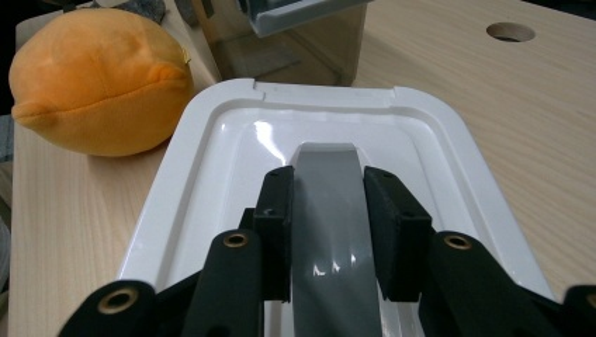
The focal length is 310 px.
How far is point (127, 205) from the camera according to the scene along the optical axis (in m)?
0.236

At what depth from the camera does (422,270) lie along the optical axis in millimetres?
74

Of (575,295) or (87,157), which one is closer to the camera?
(575,295)

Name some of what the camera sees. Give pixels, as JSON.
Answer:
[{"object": "glossy white plastic lid", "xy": [232, 141]}]

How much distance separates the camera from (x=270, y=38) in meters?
0.228

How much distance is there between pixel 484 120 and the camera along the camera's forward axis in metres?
0.259

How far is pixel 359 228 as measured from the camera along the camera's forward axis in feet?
0.282

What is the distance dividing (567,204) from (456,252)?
196 mm

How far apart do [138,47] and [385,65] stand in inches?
9.34

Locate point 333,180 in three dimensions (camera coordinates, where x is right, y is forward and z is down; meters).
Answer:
(0.011, 0.097, 0.004)

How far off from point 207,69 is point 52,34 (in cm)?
15.6

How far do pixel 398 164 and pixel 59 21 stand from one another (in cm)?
26.3

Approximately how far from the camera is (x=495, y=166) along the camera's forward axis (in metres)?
0.226

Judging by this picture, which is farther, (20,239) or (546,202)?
(20,239)

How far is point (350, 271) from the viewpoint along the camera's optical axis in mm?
79

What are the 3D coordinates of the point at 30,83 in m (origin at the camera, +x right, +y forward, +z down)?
(-0.179, 0.203, -0.057)

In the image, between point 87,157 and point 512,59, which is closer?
point 87,157

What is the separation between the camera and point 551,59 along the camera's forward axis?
307mm
